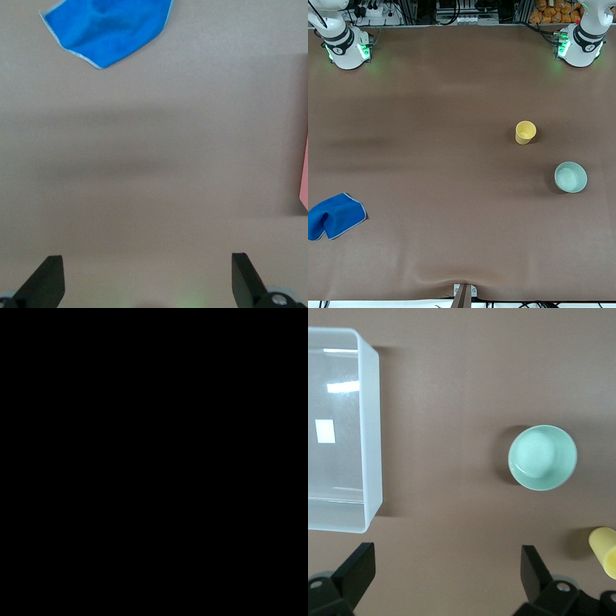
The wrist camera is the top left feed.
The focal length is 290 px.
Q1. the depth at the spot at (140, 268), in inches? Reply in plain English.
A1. Seen from the camera, the spot at (140, 268) lies at a depth of 26.3 inches.

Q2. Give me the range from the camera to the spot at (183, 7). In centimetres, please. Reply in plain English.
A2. The spot at (183, 7) appears at a camera distance of 50.8 centimetres.

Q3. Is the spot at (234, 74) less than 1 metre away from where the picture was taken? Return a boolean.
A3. True

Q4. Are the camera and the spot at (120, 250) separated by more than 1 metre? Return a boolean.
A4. False

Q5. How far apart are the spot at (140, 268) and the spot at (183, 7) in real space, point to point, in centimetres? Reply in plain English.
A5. The actual distance between the spot at (140, 268) and the spot at (183, 7) is close to 56.2 centimetres.

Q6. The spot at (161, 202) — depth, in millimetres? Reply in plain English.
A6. The distance from the camera to the spot at (161, 202) is 617 millimetres.

